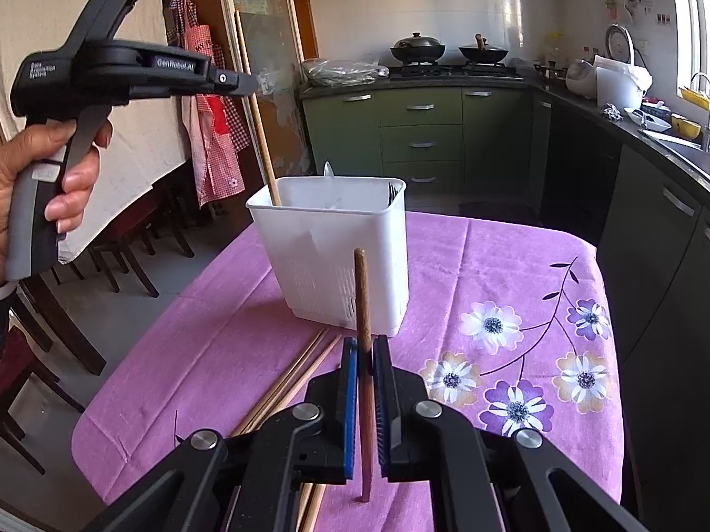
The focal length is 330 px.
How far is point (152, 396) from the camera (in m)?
0.313
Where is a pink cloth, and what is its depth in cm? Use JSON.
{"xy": [203, 364], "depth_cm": 34.7}
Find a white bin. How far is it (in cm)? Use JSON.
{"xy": [311, 235], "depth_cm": 28.4}
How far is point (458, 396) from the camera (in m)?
0.279
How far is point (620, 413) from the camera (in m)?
0.217
